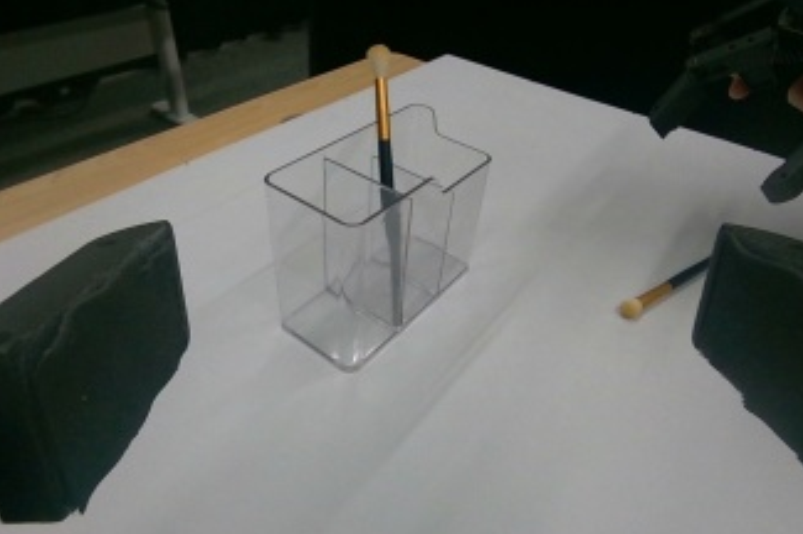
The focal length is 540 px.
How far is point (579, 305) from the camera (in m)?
0.36
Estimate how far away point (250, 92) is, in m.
2.17
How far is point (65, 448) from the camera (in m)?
0.06
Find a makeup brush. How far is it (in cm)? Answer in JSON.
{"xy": [631, 307], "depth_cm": 34.7}
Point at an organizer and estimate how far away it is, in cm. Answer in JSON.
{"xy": [371, 241], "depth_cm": 24.9}
